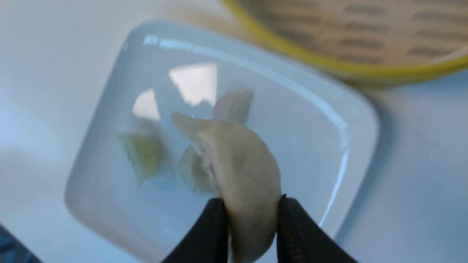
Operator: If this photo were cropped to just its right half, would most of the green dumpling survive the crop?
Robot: no
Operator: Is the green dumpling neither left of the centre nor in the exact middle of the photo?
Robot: no
